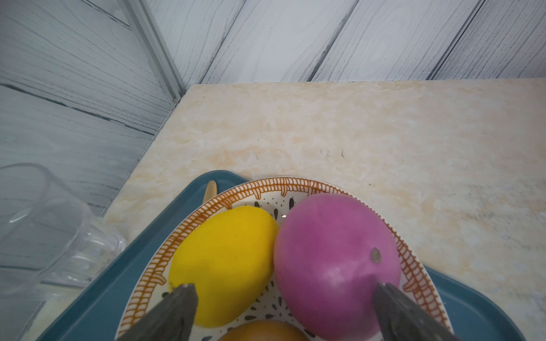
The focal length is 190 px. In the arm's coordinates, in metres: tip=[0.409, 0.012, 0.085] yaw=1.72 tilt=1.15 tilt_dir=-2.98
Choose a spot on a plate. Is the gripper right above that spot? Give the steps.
Plate: at (236, 195)
Going straight down, the gripper lands at: (278, 293)
Gap right in the image ≈ -0.038 m
Gap up in the image ≈ 0.077 m
Image right, in the arm's axes = (cos(yaw), sin(yaw)) = (cos(1.72), sin(1.72)) = (-0.149, 0.989)
Image up, in the arm's axes = (-sin(yaw), cos(yaw)) = (-0.989, -0.149)
Move = gap right × image right + gap up × image up = -0.038 × (-0.149, 0.989) + 0.077 × (-0.989, -0.149) = (-0.070, -0.049) m
New position = tip + move = (0.409, 0.012) + (-0.070, -0.049) = (0.339, -0.037) m
Distance to move = √((-0.070)² + (-0.049)²) = 0.085 m
Lined up (within 0.02 m)? 0.085 ≥ 0.02, so no
